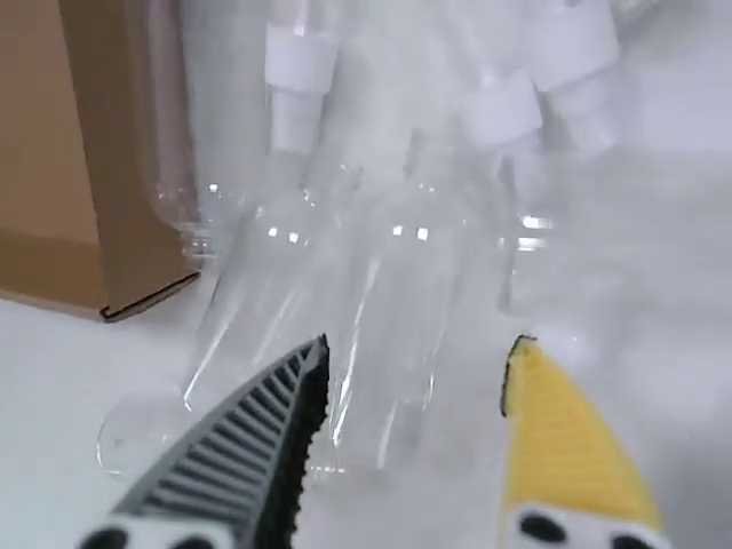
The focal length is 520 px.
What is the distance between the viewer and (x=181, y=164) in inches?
8.86

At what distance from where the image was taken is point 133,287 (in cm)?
20.8

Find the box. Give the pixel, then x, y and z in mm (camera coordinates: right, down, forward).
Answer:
(70,159), at (-143, -57, 250)

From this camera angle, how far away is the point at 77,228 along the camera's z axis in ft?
0.861

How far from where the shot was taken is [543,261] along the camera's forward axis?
175 mm

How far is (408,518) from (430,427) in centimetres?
5.3

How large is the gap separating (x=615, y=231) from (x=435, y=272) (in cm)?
6.2

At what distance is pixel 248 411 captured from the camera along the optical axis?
0.105m

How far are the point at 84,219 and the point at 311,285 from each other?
0.424 feet

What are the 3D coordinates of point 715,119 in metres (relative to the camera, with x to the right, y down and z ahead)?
(0.099, -0.045, 0.146)

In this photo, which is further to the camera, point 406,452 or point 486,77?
point 406,452

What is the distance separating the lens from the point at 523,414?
0.105m

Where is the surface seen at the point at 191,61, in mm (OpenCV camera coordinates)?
(-71, -87, 209)

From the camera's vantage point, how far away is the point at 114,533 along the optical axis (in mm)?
75

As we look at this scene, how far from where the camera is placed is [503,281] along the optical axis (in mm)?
183

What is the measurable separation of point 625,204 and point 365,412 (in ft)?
0.436

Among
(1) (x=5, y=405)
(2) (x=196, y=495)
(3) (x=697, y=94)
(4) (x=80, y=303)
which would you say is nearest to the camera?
(2) (x=196, y=495)

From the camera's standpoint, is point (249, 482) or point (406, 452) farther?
point (406, 452)
